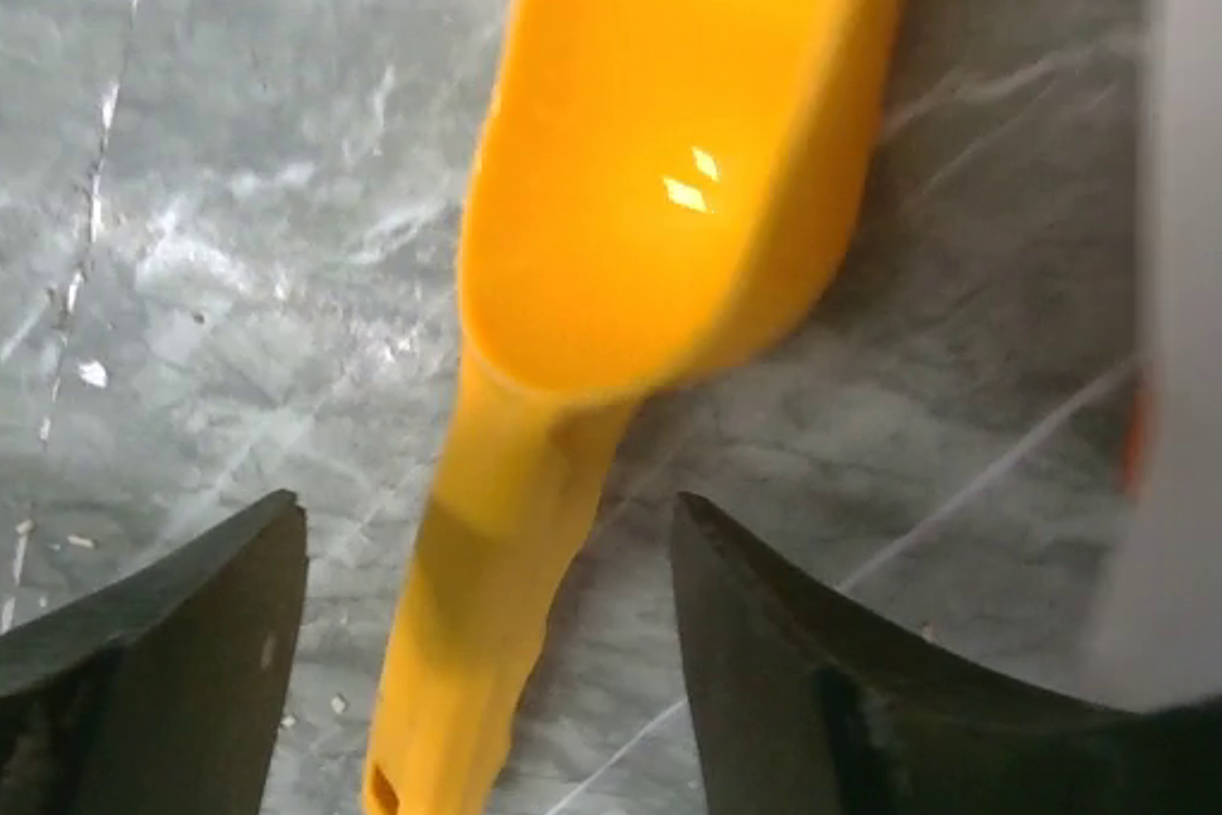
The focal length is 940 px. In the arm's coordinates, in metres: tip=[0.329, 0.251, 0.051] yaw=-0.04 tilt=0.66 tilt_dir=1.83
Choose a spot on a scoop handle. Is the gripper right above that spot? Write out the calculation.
Scoop handle: at (525, 463)
Going straight down, the gripper lands at: (485, 516)
Gap right in the picture ~ 0.008 m
Gap up in the picture ~ 0.010 m
Picture right, in the arm's axes = (cos(yaw), sin(yaw)) = (cos(-0.04), sin(-0.04)) = (0.999, -0.040)
Picture up, in the arm's axes = (-sin(yaw), cos(yaw)) = (0.040, 0.999)
Move = gap right * picture right + gap up * picture up = 0.008 * (0.999, -0.040) + 0.010 * (0.040, 0.999) = (0.008, 0.010) m
Target = tip + move = (0.329, 0.251) + (0.008, 0.010) = (0.337, 0.261) m
Distance to move = sqrt(0.008**2 + 0.010**2) = 0.013 m
Lined up (within 0.02 m)? 0.013 < 0.02, so yes
